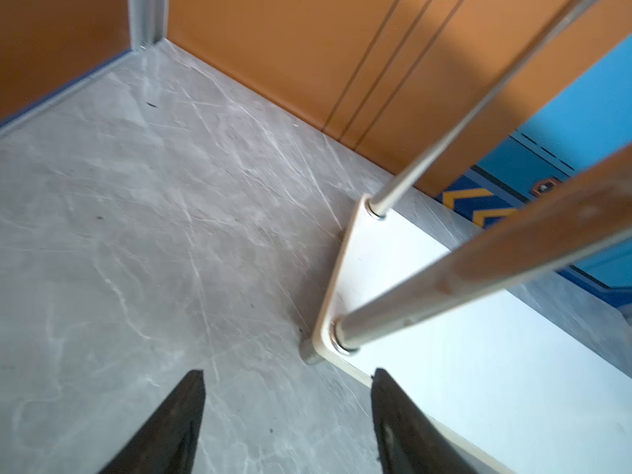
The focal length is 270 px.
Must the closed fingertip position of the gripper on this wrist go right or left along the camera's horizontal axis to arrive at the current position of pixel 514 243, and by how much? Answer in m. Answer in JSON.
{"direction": "right", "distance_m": 0.097}

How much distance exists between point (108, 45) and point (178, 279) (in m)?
0.366

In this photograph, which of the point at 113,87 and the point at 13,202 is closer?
the point at 13,202

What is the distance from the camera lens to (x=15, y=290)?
17.8 centimetres

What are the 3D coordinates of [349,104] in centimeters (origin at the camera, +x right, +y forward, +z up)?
(5.8, 48.5, 22.4)

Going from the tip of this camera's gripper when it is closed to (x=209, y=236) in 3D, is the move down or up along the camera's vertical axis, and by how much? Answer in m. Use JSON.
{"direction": "up", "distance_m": 0.050}

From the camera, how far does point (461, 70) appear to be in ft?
1.406

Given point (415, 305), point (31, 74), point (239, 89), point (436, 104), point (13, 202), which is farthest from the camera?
point (436, 104)

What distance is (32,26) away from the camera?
0.243 m

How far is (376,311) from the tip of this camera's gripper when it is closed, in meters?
0.107

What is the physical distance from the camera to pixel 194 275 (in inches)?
9.89

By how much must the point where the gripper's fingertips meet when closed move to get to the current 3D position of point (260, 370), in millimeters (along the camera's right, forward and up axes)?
(-41, 146, -64)

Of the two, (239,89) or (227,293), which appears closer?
(227,293)

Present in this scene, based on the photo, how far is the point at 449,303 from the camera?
0.501 feet

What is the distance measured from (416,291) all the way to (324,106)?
421 mm

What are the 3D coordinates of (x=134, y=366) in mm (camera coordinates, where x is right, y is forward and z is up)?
(-142, 195, -95)

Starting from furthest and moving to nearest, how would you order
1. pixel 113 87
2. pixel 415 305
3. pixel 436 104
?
pixel 436 104
pixel 113 87
pixel 415 305

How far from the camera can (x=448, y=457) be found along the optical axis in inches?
2.60

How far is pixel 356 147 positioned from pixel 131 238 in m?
0.434

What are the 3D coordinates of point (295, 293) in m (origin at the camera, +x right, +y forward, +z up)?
(-0.025, 0.296, -0.059)

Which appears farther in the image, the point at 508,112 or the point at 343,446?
the point at 508,112

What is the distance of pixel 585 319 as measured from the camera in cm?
59.8

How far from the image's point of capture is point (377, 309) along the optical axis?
0.621 ft

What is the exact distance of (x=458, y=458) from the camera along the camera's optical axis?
0.217 ft

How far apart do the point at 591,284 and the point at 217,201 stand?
0.874m

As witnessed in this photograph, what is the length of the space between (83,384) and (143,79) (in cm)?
35.8

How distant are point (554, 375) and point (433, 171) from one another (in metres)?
0.350
